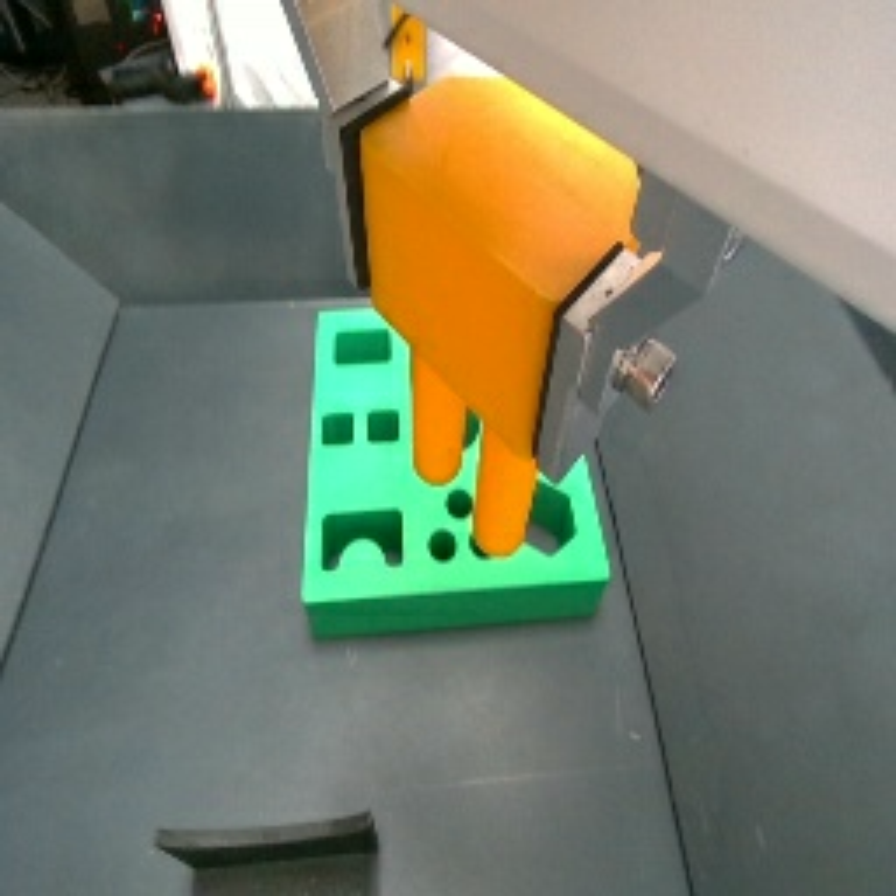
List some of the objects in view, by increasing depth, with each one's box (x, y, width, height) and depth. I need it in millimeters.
- black curved part: [154, 812, 224, 56], 315 mm
- green shape sorting board: [301, 308, 308, 329], 464 mm

